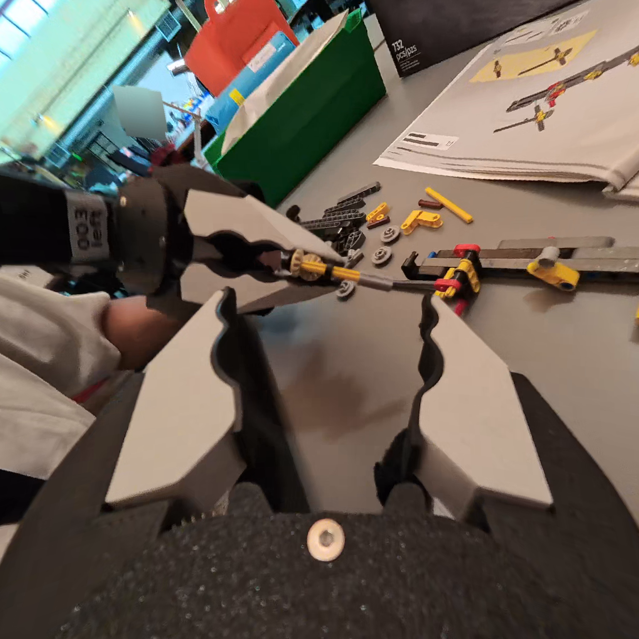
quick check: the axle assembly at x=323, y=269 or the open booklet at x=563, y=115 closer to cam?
The axle assembly
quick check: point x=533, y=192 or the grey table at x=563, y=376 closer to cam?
The grey table at x=563, y=376
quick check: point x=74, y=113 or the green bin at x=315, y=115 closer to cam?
The green bin at x=315, y=115
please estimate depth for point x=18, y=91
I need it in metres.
4.659 m
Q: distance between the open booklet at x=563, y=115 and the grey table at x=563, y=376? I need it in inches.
7.8 in
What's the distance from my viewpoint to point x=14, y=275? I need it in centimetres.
63.5 cm
